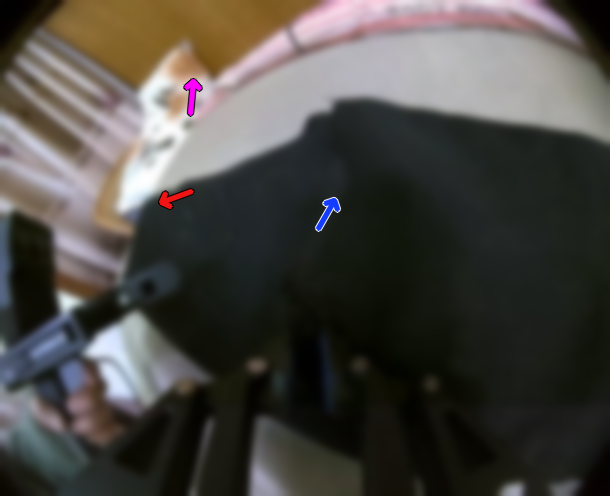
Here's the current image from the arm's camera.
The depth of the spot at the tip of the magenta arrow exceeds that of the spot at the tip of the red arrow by 11.6 inches.
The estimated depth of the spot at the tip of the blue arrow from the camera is 6.1 inches.
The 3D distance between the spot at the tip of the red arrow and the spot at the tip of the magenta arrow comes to 24.8 inches.
